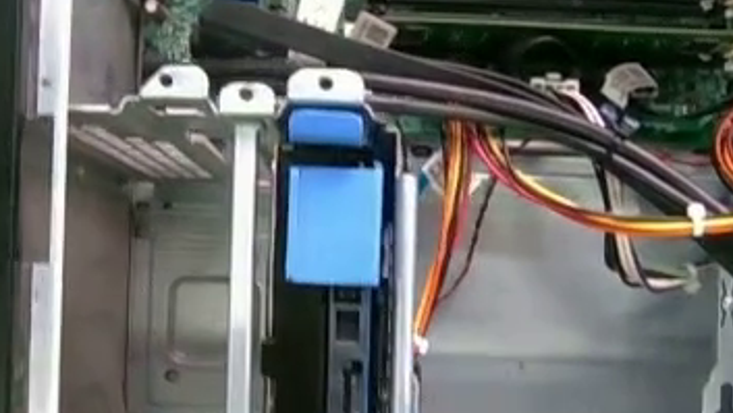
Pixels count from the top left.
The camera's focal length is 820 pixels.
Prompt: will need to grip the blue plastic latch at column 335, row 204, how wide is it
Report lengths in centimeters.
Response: 2.1 cm

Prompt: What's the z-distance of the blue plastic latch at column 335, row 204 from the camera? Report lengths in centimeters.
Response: 18.5 cm

